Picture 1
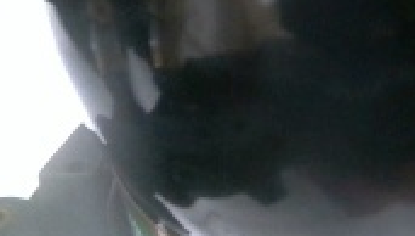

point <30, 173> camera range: 0.255 m
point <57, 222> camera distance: 0.082 m
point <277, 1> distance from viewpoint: 0.043 m
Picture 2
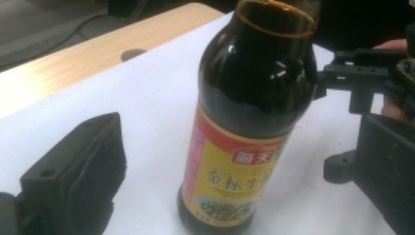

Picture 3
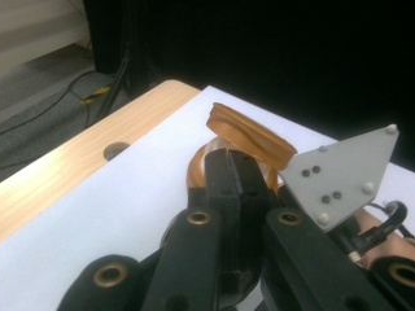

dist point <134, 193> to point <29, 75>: 1.728 m
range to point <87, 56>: 1.938 m
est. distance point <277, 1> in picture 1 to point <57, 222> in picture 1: 0.054 m
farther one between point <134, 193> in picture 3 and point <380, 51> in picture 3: point <380, 51> in picture 3
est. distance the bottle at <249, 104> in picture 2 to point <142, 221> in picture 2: 0.161 m
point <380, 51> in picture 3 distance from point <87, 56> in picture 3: 1.808 m
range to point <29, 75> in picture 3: 1.689 m
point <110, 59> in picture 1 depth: 0.055 m
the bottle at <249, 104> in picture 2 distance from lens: 0.155 m
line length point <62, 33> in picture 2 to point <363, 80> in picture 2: 1.719 m
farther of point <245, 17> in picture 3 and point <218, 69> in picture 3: point <218, 69> in picture 3
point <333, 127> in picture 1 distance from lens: 0.047 m
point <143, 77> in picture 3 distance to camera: 1.514 m
